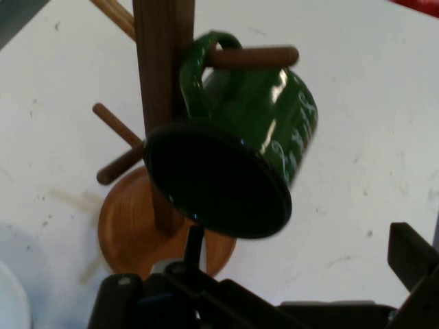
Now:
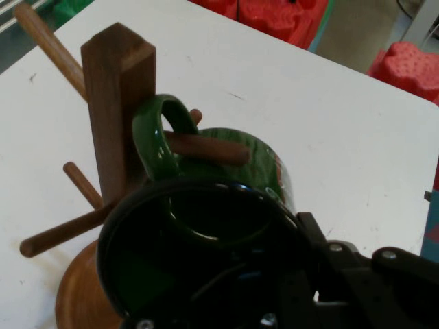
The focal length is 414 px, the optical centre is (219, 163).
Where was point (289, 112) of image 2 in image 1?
[312, 46]
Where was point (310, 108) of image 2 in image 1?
[333, 40]
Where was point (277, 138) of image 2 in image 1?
[301, 72]
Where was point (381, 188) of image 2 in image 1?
[407, 116]
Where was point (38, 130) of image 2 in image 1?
[69, 77]
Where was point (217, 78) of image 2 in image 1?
[237, 15]
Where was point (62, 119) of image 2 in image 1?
[91, 65]
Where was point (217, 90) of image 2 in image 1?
[238, 27]
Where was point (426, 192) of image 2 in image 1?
out of view
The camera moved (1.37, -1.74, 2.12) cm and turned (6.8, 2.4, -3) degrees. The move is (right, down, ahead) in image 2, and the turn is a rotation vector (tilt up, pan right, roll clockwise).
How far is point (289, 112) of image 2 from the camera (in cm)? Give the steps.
Same point in image 1: (312, 46)
Lens distortion: small
Corrected for the turn = (312, 46) rotated by (-6.8, -2.4, 3) degrees = (296, 103)
Disparity in y = 103 − 112 = -9 px, too small to triangulate
Estimated depth ≈ 60.5 cm
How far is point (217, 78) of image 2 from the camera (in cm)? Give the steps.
Same point in image 1: (237, 15)
Lens distortion: small
Corrected for the turn = (237, 15) rotated by (-6.8, -2.4, 3) degrees = (226, 69)
Disparity in x = 226 − 217 = 9 px, too small to triangulate
Estimated depth ≈ 62.7 cm
